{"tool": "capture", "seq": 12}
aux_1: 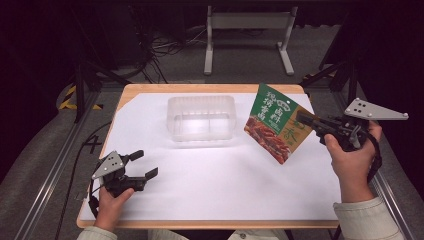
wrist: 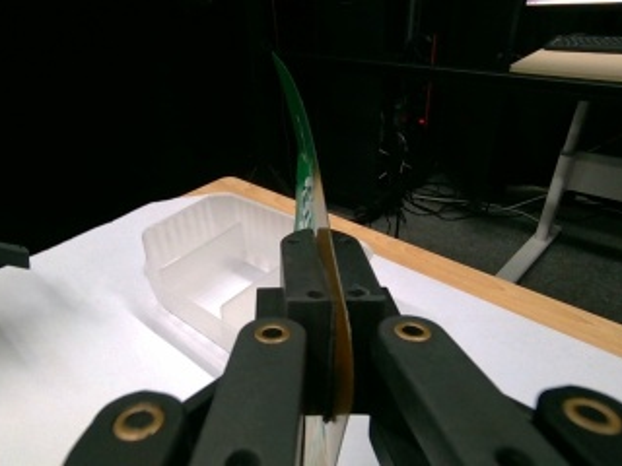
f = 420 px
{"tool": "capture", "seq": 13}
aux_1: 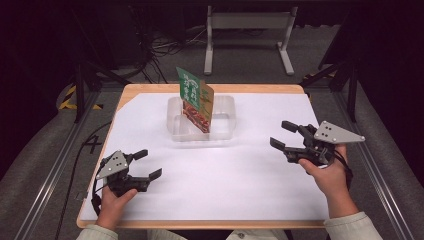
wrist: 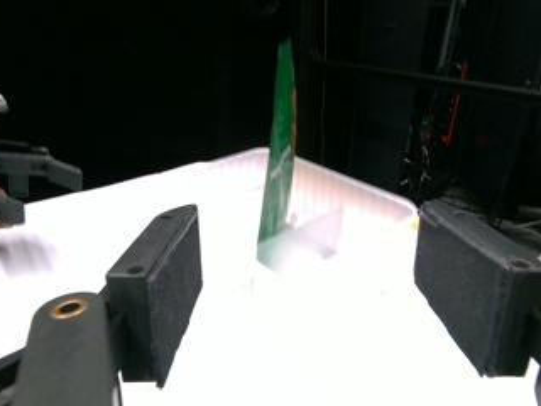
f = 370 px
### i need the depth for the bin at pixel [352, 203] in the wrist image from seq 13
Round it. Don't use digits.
sixteen inches

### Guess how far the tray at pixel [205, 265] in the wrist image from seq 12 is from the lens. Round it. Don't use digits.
twenty inches

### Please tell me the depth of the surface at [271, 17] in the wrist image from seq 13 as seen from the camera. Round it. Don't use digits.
fifty-eight inches

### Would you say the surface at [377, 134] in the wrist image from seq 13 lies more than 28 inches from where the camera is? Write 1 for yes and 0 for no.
1

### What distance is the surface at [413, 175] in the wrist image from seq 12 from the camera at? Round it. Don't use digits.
eighty-five inches

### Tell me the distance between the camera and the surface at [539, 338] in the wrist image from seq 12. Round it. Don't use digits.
seventeen inches

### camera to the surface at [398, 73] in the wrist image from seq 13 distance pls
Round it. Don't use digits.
forty-seven inches

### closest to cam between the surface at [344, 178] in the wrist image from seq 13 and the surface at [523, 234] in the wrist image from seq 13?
the surface at [344, 178] in the wrist image from seq 13

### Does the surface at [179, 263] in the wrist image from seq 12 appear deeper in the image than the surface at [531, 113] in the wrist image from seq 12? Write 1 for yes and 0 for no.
0

